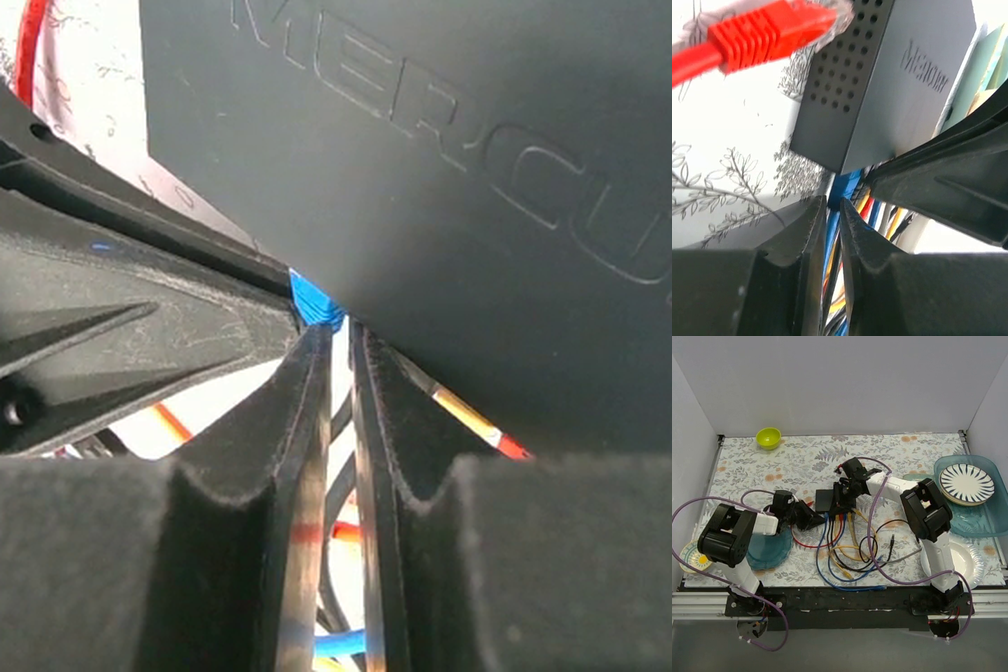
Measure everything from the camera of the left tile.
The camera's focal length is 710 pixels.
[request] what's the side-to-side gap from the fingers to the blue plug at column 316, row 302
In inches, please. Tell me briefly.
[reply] Best guess: 0.2 inches to the left.
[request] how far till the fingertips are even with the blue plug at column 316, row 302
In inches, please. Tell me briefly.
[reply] Something like 0.2 inches.
